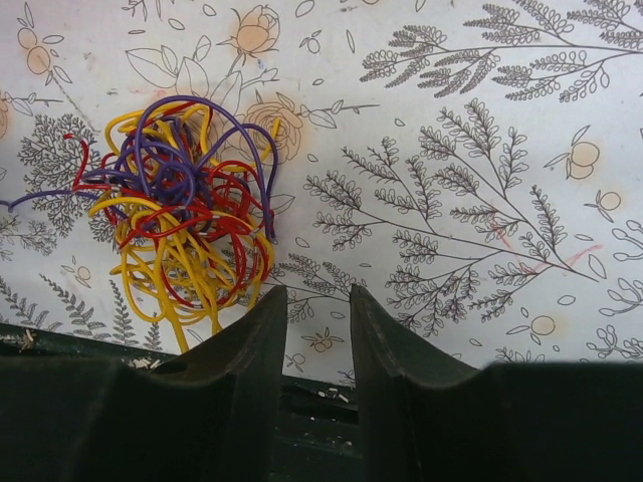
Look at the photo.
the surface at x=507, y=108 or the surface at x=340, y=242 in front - the surface at x=507, y=108
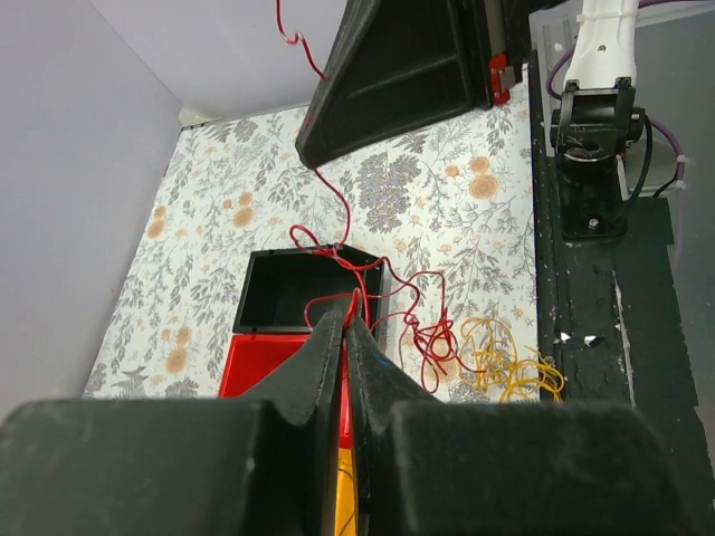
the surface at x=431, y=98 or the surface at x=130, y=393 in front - the surface at x=431, y=98
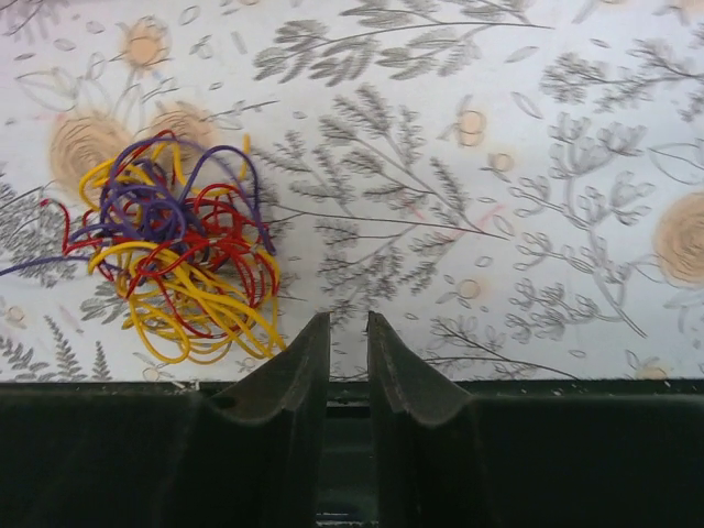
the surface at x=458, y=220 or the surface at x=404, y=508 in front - the surface at x=404, y=508
